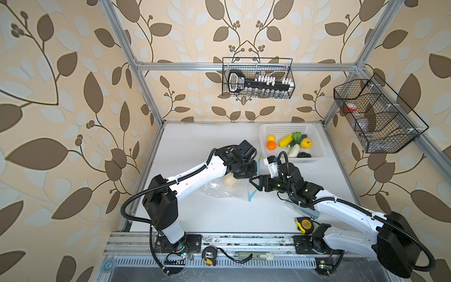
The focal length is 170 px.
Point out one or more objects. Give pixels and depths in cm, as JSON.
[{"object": "yellow black tape measure", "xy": [304, 224], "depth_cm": 77.8}, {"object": "black tool in wire basket", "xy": [236, 85], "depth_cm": 87.6}, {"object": "aluminium frame", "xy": [406, 117], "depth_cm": 66.9}, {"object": "red item in wire basket", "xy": [351, 107], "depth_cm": 82.3}, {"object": "dark eggplant toy", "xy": [301, 154], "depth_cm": 99.0}, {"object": "yellow orange with green stem", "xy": [306, 143], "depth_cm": 104.2}]
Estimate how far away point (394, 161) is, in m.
0.738
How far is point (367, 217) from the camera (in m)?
0.460
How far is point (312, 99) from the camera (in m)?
1.118
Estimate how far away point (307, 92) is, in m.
1.087
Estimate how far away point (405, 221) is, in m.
0.432
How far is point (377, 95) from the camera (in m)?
0.781
